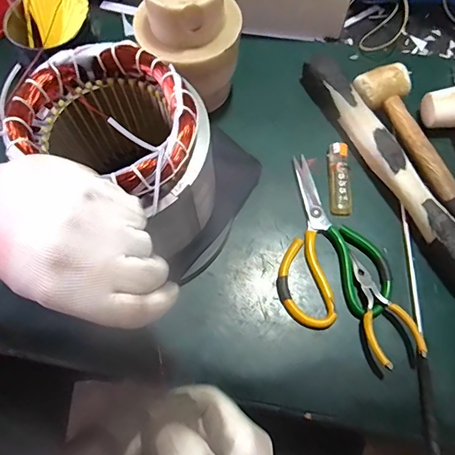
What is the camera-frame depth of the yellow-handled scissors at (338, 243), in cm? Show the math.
Edge pixels: (292, 163), (391, 287)
Actual span across the view ≈ 16.9 cm
Span in the image = √((391 - 292)² + (287 - 163)²) = 159 px
Focal length ≈ 400 px
Depth = focal length × actual span / span in the image = 400 × 16.9 / 159 = 42.5 cm
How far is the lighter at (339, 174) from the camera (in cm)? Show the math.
Edge pixels: (337, 142), (341, 216)
Actual span across the view ≈ 8.4 cm
Span in the image = √((341 - 337)² + (216 - 142)²) = 74 px
Depth = focal length × actual span / span in the image = 400 × 8.4 / 74 = 45.4 cm
